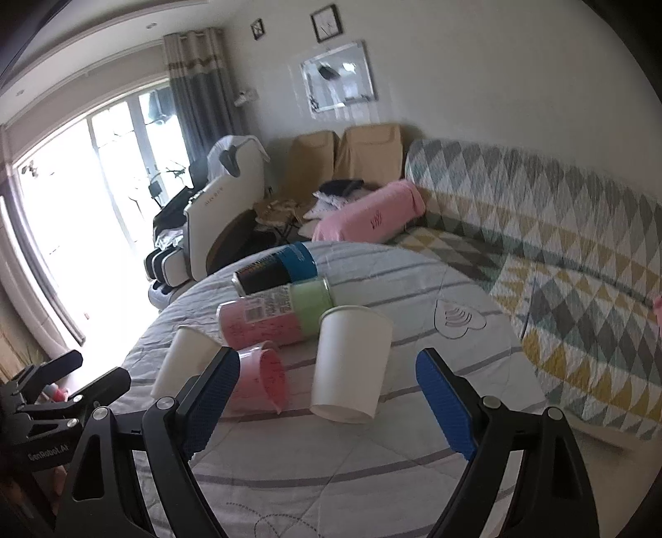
Find the striped quilted tabletop. Give the pixel, then the depth in metres. (Use 'none' if it's out of view.)
column 331, row 476, 0.16 meters
